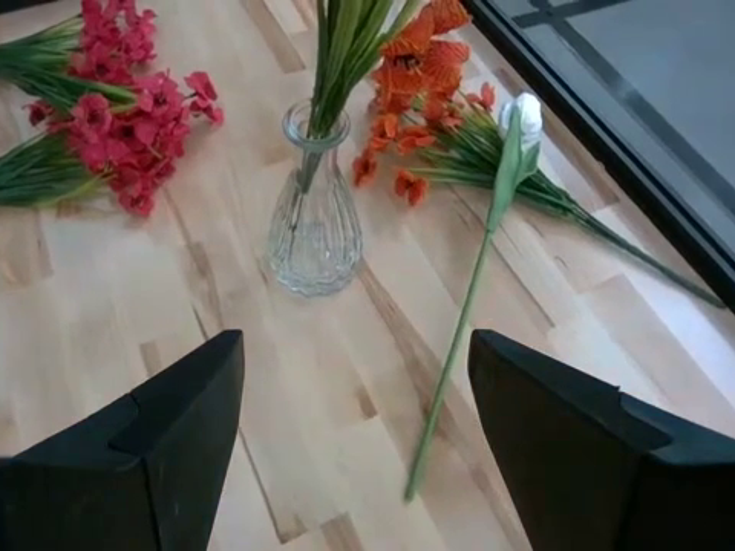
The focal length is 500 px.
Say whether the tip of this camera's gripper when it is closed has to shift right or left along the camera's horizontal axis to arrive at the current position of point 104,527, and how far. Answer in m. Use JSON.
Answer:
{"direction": "left", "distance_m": 0.027}

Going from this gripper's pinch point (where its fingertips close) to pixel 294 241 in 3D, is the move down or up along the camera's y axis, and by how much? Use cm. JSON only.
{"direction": "up", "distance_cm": 4.0}

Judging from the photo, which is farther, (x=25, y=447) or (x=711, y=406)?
(x=711, y=406)

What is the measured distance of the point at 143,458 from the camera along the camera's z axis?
56 millimetres

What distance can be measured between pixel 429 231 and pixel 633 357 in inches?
6.63

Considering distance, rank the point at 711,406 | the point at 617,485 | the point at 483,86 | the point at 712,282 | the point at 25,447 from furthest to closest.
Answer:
the point at 483,86 > the point at 712,282 > the point at 711,406 > the point at 25,447 > the point at 617,485

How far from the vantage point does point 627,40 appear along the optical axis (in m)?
1.89

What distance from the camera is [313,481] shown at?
306 mm

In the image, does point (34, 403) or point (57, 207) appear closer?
point (34, 403)

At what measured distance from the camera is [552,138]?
45.3 cm

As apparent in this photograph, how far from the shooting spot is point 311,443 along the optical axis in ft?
1.04

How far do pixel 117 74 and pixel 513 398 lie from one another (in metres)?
0.45

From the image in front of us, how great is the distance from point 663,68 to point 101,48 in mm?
1975

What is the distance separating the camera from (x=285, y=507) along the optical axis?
29.8 cm

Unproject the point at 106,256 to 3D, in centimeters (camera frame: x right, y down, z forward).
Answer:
(-19.9, -1.5, 36.1)

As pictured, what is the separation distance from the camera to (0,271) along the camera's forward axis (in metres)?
0.35

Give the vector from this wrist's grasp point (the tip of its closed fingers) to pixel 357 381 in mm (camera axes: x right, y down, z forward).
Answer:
(-8, 55, 228)

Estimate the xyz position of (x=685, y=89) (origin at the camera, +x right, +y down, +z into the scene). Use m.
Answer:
(1.083, -0.638, 1.785)

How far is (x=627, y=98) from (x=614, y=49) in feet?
0.81

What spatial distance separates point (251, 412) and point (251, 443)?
0.064ft

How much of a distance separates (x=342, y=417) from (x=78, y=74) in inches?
14.55

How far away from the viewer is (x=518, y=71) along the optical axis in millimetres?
488

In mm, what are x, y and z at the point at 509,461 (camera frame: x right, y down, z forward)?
(25, 34, 92)

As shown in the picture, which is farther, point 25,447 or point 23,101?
point 23,101

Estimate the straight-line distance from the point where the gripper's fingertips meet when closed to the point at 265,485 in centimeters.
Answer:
23.2

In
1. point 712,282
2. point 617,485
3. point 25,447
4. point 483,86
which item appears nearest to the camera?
point 617,485

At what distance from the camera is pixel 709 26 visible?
1.95 meters
